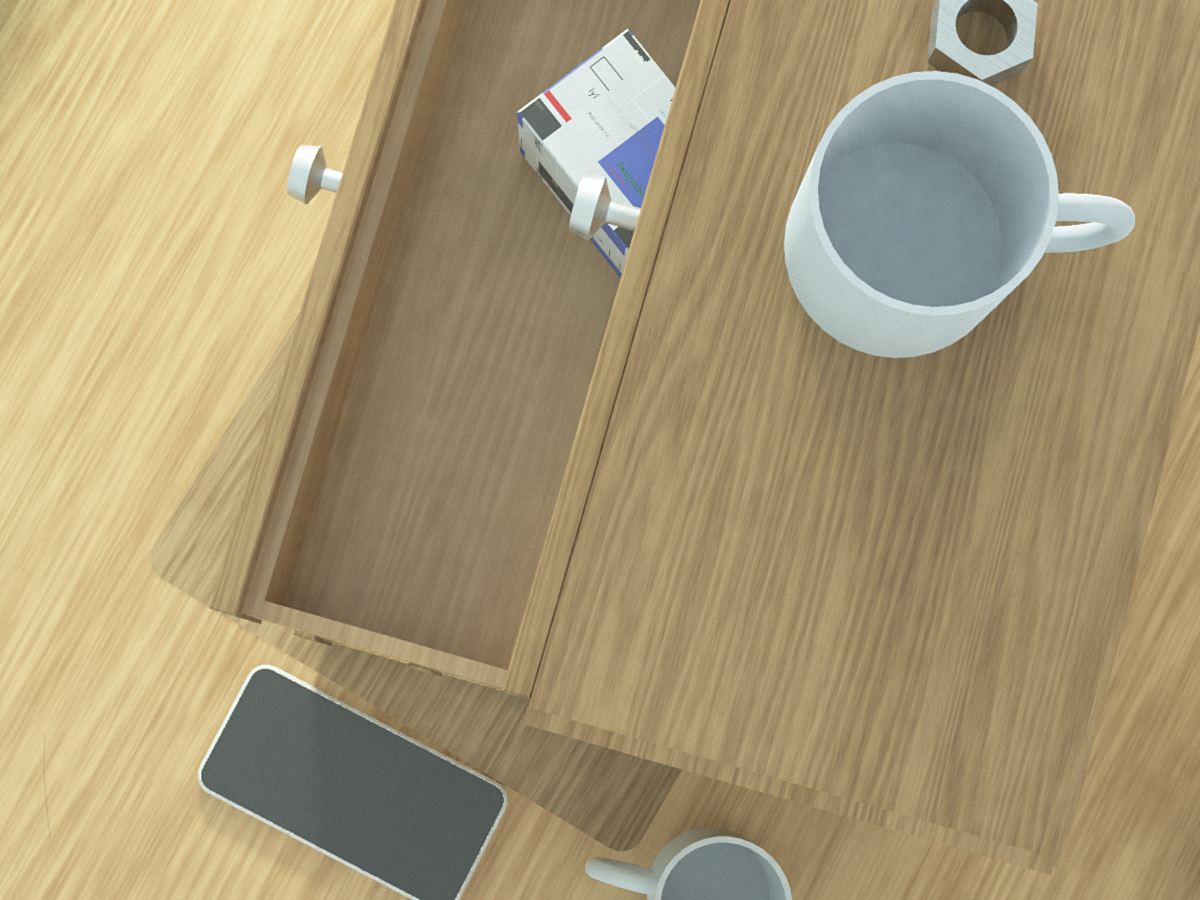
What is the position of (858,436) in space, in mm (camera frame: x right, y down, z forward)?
(101, -5, 863)

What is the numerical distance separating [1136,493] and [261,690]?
54.1 cm

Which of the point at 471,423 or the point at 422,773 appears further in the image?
the point at 422,773

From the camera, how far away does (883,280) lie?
34.13 inches

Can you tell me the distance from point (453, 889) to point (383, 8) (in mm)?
501

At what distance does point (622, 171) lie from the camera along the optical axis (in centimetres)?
98.7

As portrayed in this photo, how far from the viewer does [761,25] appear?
883 mm

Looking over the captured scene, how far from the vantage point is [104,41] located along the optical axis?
1.263 metres

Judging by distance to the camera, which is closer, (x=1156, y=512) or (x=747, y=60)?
(x=747, y=60)

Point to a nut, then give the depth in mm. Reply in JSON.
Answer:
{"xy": [973, 63], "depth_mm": 862}

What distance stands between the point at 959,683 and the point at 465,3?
0.427m

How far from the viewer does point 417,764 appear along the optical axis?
3.962ft

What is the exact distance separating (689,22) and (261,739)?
45.4cm

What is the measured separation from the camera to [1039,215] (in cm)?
79.9

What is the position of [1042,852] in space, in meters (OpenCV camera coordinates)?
(0.170, 0.155, 0.844)

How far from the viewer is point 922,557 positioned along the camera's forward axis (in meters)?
0.858

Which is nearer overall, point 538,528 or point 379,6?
point 538,528

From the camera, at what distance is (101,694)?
1.218 metres
